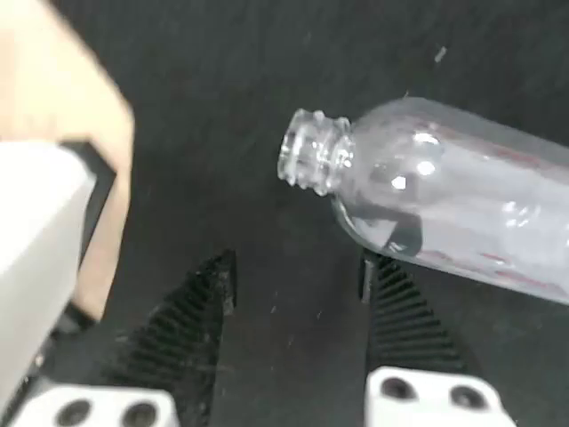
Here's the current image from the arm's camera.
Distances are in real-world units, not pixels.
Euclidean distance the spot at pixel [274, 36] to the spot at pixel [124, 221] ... 75 mm
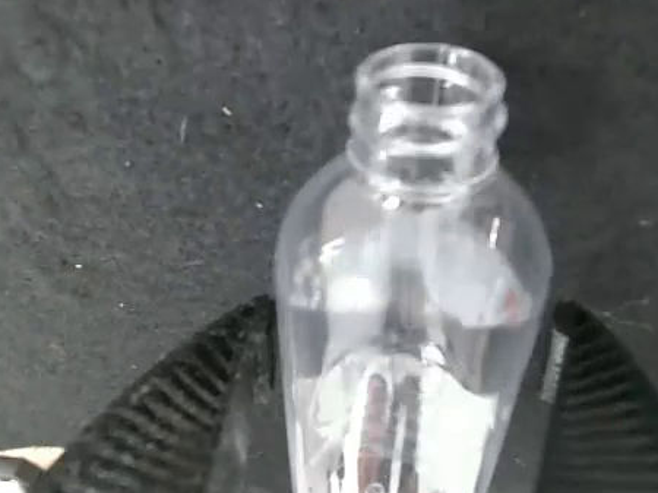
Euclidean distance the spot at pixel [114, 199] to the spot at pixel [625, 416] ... 98 mm
